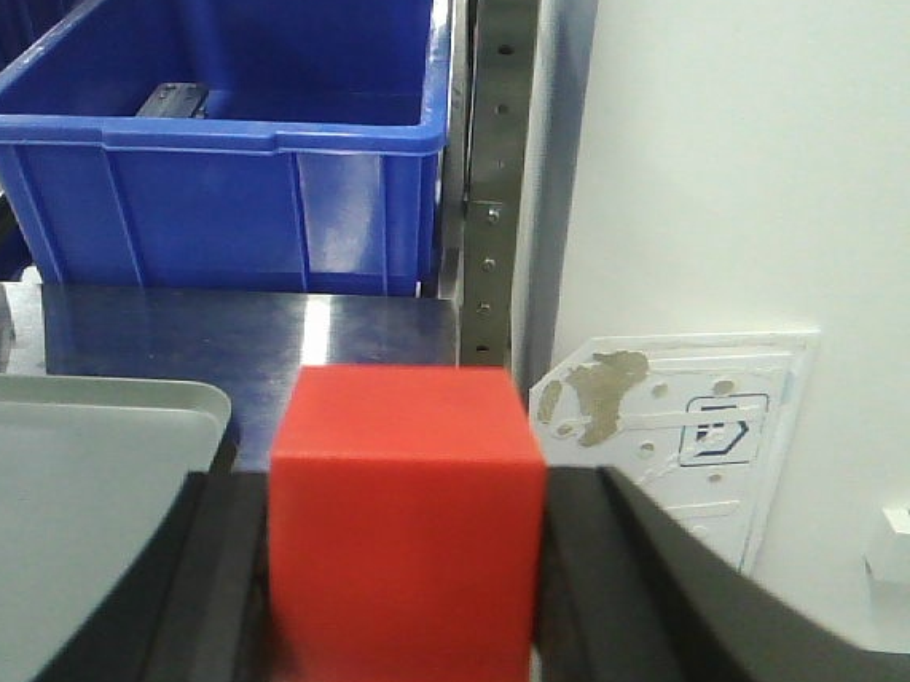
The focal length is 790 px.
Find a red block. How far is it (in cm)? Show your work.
Location: (408, 475)
Edge pixels: (270, 525), (540, 531)
Size in pixels = √((540 - 270)² + (531 - 525)²) = 270 px
Real size ≈ 3.4 cm
Distance = focal length · real size / size in pixels = 790 · 3.4 / 270 = 9.9 cm
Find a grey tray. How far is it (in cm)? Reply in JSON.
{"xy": [34, 483], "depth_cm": 43.0}
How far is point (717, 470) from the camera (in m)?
0.93
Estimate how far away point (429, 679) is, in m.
0.10
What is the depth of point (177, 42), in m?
0.93
